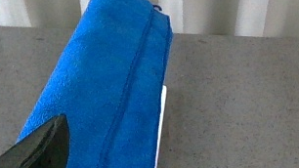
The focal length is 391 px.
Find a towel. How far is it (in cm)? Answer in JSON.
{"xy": [105, 103], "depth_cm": 32.6}
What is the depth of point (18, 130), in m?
0.486
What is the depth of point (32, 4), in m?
0.695
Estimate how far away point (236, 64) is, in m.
0.638
